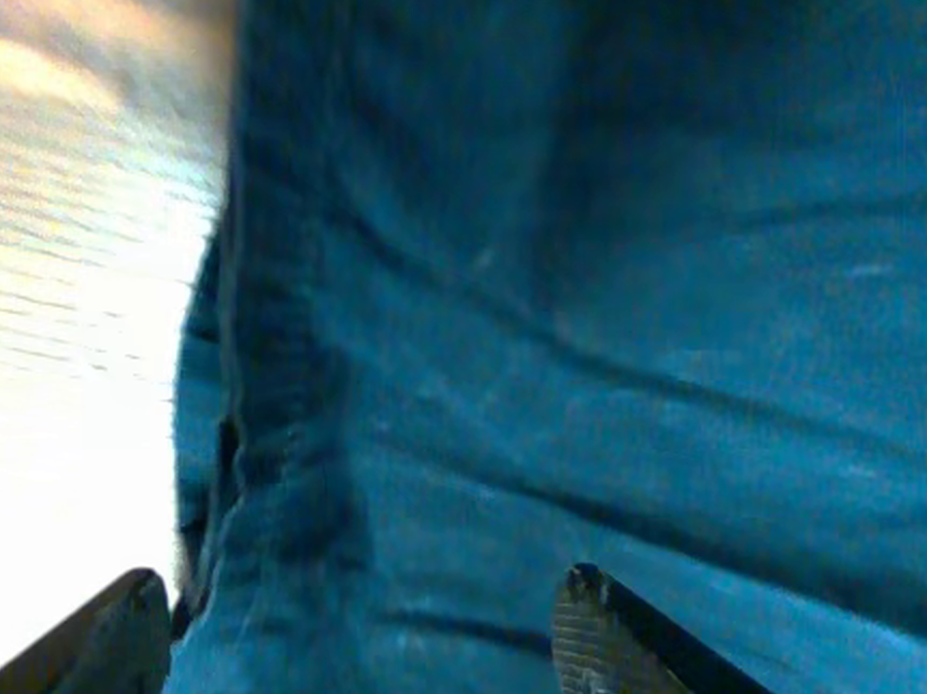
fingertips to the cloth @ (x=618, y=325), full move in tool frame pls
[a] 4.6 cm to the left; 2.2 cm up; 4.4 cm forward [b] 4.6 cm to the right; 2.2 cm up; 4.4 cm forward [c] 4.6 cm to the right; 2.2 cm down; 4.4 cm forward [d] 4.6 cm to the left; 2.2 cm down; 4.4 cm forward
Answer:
b
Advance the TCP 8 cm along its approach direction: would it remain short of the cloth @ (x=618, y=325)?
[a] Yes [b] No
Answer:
b
